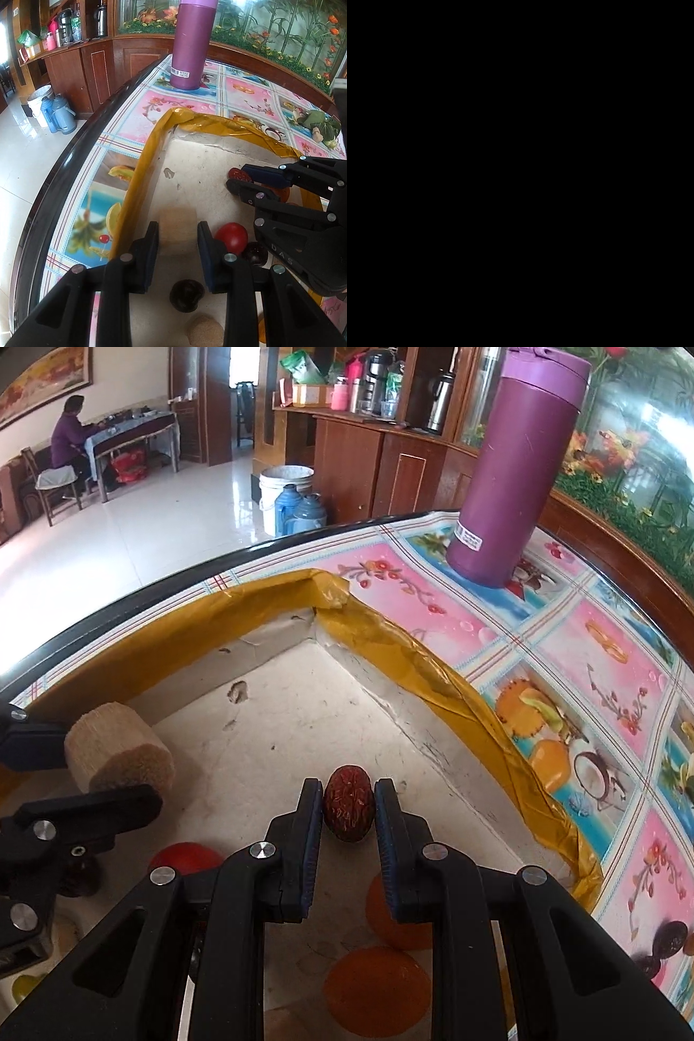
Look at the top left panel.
**Question:** At what distance from the camera does the yellow-rimmed tray located at <137, 171> appear, in cm?
**Answer:** 11.4 cm.

**Question:** What's the depth of the point at <287, 245> in this frame, in cm?
**Answer:** 7.2 cm.

**Question:** Tell me how far it is between the point at <221, 243> and the yellow-rimmed tray located at <137, 171>. Give it in cm.
**Answer:** 7.3 cm.

**Question:** distance from camera to the point at <117, 151>, in cm?
**Answer:** 18.2 cm.

**Question:** what depth is the point at <221, 243> at
Give it in cm.
**Answer:** 8.8 cm.

**Question:** Check whether the point at <126, 228> lies at a greater depth than the point at <112, 149>.
**Answer:** Nope.

**Question:** Kindly provide the distance between the point at <199, 82> and the point at <112, 149>. Give it in cm.
**Answer:** 22.4 cm.

